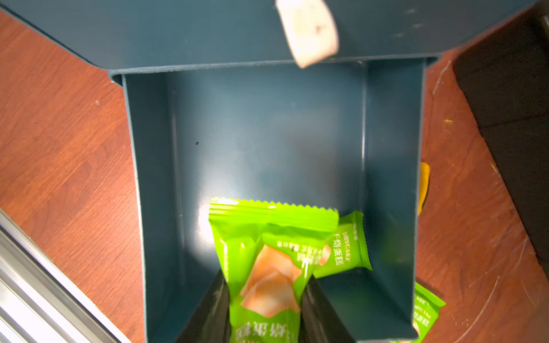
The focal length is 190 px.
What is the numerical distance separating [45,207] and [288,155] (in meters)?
0.309

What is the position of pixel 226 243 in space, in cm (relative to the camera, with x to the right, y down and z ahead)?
(-1.5, 2.5, 7.0)

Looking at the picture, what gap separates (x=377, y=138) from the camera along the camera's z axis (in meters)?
0.161

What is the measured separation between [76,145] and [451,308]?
0.534 m

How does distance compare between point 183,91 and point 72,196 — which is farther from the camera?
point 72,196

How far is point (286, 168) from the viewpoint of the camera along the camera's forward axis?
0.172 metres

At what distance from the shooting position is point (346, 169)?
17.8cm

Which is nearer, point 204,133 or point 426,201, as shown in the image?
point 204,133

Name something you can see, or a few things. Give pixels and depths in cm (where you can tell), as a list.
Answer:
- drawer floor (252, 134): 16.6 cm
- bright green cookie packet (267, 261)

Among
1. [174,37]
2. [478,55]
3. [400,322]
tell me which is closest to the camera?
[174,37]

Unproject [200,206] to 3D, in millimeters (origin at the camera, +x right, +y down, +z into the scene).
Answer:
(-61, 31, 174)

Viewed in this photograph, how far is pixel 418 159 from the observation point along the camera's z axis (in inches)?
5.00

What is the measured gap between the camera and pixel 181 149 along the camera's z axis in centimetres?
16.6

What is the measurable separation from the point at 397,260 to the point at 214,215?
5.98 inches

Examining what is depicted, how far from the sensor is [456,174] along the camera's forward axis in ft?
0.872

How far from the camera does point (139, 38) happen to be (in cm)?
7.3

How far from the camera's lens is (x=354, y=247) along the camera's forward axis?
17.8 cm

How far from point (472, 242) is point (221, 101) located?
369 millimetres
